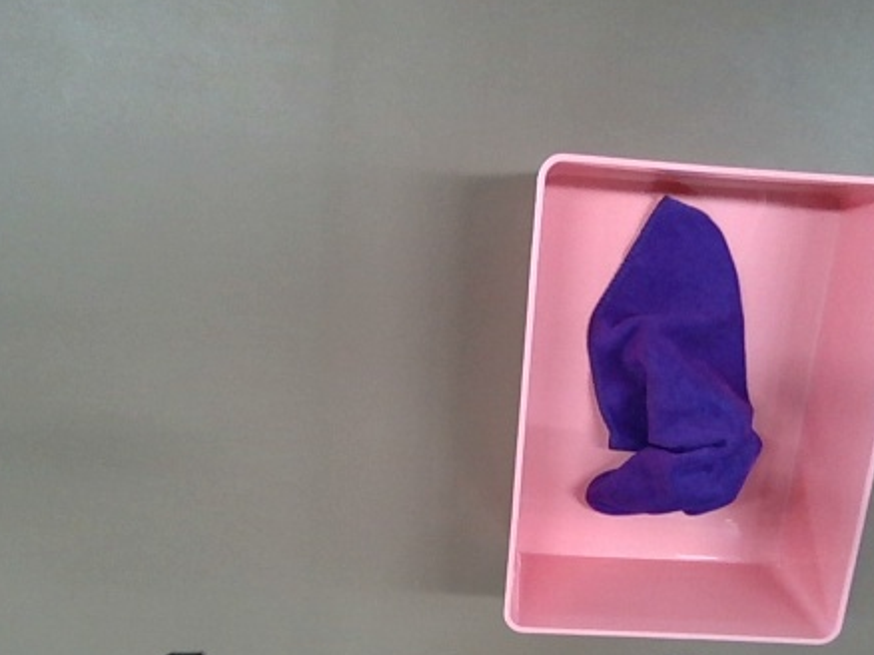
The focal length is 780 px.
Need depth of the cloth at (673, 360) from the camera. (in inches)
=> ~21.7 in
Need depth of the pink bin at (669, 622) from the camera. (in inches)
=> ~21.9 in
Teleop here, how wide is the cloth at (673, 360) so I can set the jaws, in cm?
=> ~11.7 cm
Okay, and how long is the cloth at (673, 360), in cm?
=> ~22.4 cm
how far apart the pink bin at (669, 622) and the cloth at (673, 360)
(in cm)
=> ~18.8 cm
